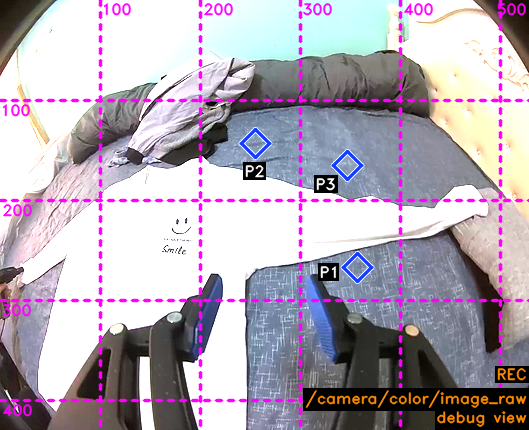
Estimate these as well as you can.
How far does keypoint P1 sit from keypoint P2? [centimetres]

Approximately 39.2 centimetres.

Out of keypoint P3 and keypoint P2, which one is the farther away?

Keypoint P2 is further.

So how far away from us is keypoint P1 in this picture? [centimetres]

About 26.0 centimetres from the camera.

